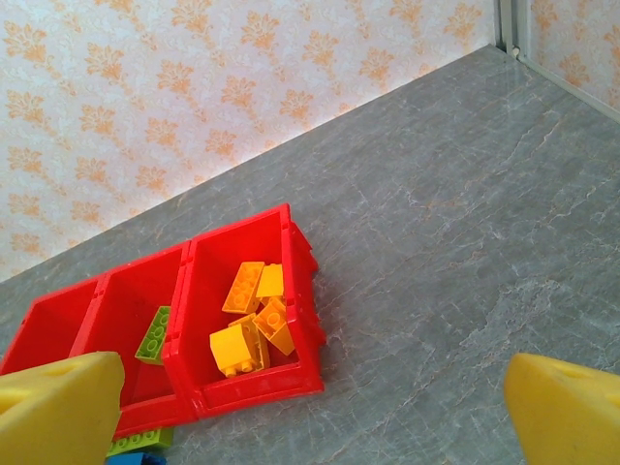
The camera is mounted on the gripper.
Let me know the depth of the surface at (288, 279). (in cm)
32.6 cm

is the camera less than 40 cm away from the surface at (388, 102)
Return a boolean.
false

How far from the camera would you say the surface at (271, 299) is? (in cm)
38.8 cm

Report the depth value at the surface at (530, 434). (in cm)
8.4 cm

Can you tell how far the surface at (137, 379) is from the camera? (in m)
0.424 m

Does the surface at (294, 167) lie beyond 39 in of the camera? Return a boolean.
false

